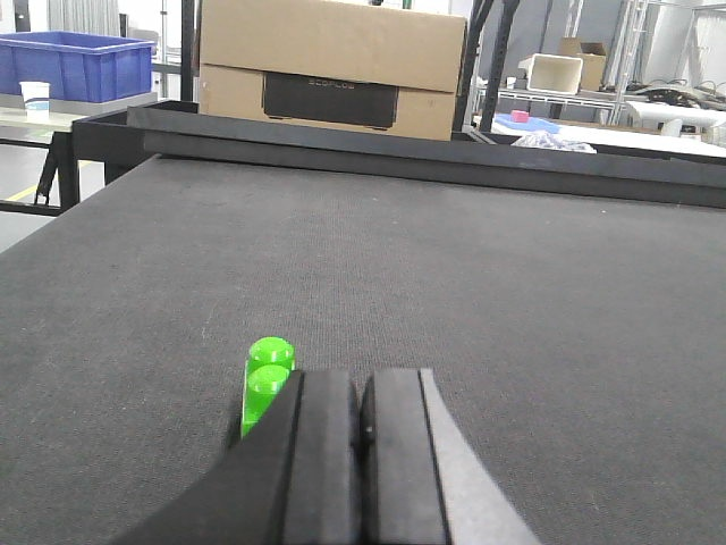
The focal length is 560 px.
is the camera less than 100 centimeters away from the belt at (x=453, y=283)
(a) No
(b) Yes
b
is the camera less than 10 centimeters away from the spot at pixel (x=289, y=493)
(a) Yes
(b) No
a
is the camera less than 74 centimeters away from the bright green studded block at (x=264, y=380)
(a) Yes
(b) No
a
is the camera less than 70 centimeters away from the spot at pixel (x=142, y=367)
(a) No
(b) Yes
b
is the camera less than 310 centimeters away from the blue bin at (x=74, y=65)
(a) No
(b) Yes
b
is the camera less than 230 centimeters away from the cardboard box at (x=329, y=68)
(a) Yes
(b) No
a
